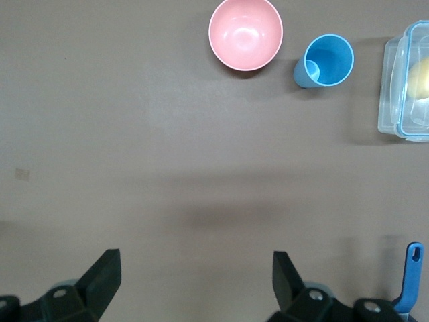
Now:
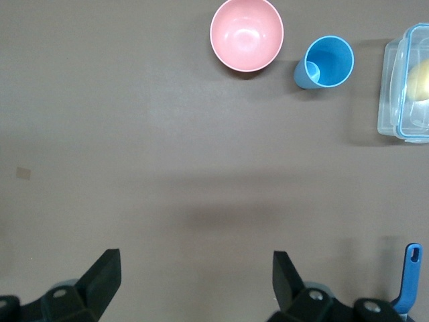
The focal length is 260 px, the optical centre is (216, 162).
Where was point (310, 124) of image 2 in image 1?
[309, 123]
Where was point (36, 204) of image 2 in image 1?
[36, 205]
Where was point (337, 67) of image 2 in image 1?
[337, 65]
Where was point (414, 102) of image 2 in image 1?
[415, 101]
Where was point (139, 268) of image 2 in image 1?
[139, 269]
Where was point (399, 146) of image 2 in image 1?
[399, 145]
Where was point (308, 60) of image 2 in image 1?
[308, 58]
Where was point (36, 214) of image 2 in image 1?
[36, 215]
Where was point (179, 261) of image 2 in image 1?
[180, 261]
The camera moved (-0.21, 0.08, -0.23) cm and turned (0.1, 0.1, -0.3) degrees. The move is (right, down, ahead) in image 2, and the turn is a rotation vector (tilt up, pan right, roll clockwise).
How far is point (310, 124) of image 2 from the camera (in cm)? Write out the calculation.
Same point in image 1: (309, 123)
Lens distortion: small
With the camera's turn undone = (309, 123) rotated by (-0.1, -0.1, 0.3) degrees = (309, 124)
Parallax in x = 309 - 310 = -1 px, too small to triangulate
Estimated depth ≈ 54.9 cm
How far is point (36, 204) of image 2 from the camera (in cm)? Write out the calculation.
Same point in image 1: (36, 205)
Lens distortion: small
With the camera's turn undone = (36, 205) rotated by (-0.1, -0.1, 0.3) degrees = (35, 205)
Parallax in x = 35 - 36 = -1 px, too small to triangulate
Estimated depth ≈ 56.1 cm
